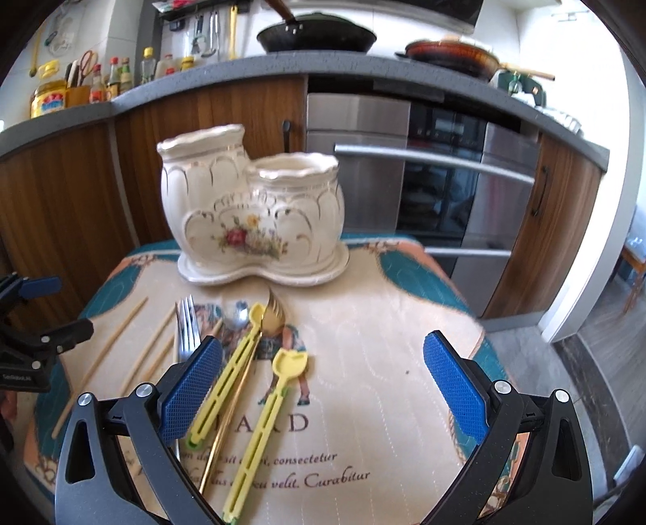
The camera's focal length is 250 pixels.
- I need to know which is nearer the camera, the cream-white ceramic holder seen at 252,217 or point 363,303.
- The cream-white ceramic holder seen at 252,217
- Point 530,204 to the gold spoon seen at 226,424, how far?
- Around 76.2 cm
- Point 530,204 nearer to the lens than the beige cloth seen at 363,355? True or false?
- False
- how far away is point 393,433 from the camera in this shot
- Around 12.3 cm
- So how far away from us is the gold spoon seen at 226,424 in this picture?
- Around 12.3 cm
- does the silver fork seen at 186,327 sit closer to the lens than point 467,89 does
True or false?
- True
